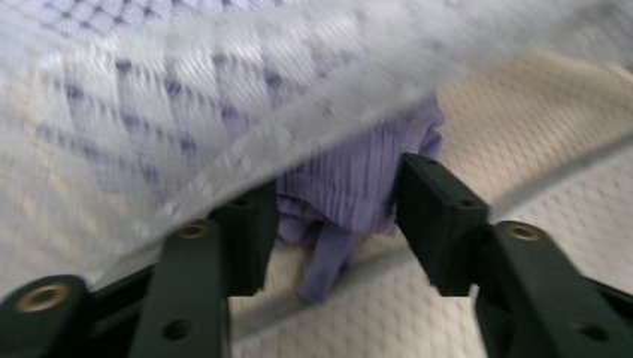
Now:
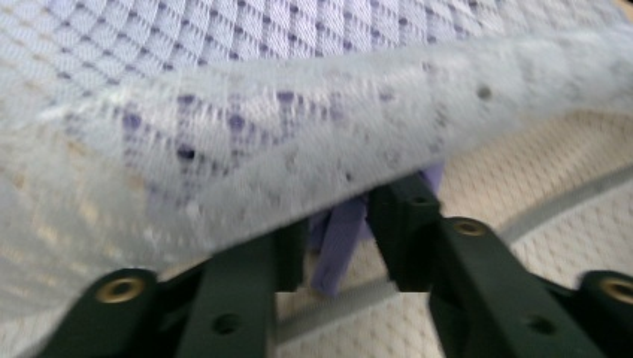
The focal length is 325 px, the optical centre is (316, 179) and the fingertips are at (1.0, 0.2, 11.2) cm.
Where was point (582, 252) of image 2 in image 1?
[569, 226]
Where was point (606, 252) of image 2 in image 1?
[591, 225]
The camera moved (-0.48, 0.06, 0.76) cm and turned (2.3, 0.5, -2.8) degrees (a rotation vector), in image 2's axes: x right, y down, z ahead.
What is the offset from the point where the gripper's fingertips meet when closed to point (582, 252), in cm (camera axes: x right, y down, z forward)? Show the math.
Same point in image 1: (569, 226)
Lens distortion: small
Without the rotation = (569, 226) rotated by (-2.3, -0.5, 2.8) degrees = (563, 251)
Disparity in x = 563 - 582 = -19 px
Pixels from centre = 563 - 316 = 247 px
Depth = (focal length × move right - pixels from centre × move ahead) / disparity = (325 × (-0.48) - 247 × 0.76) / (-19) = (-156 - 187.72) / (-19) = -343.72 / (-19) = 18.1 cm
Right of the camera ≈ 15.0 cm
Down from the camera ≈ 4.1 cm
From the fingertips = (right, down, depth) - fingertips = (15.0, 4.1, 18.1) - (1.0, 0.2, 11.2) = (14.0, 3.9, 6.9) cm
Is that point where the fingertips would close? no
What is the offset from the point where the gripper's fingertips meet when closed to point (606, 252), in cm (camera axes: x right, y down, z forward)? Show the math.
Same point in image 1: (591, 225)
Lens distortion: small
Without the rotation = (591, 225) rotated by (-2.3, -0.5, 2.8) degrees = (585, 251)
Disparity in x = 585 - 606 = -21 px
Pixels from centre = 585 - 316 = 269 px
Depth = (focal length × move right - pixels from centre × move ahead) / disparity = (325 × (-0.48) - 269 × 0.76) / (-21) = (-156 - 204.44) / (-21) = -360.44 / (-21) = 17.2 cm
Right of the camera ≈ 15.5 cm
Down from the camera ≈ 3.9 cm
From the fingertips = (right, down, depth) - fingertips = (15.5, 3.9, 17.2) - (1.0, 0.2, 11.2) = (14.5, 3.7, 6.0) cm
Is that point where the fingertips would close? no
